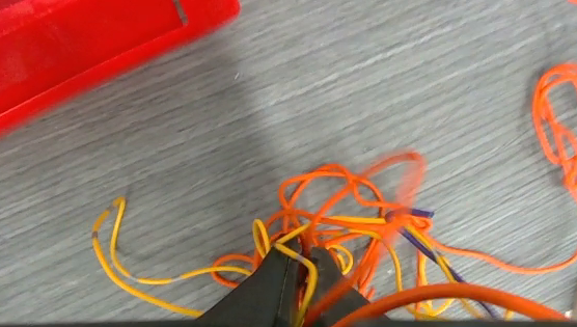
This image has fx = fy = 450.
Point <92, 96> appears at a camera distance of 0.151 meters.
A string stretched from point <474, 191> to point <19, 268> would measure 0.172 meters.
The vector from point <302, 135> to point <256, 273> has a length of 0.068 meters.
Point <19, 268> lies at roughly 0.154 meters from the camera.
Looking through the camera, point <474, 191> is about 0.181 meters away.
Point <40, 297> is at a depth of 0.157 meters.
The depth of point <302, 135> is 0.165 meters.
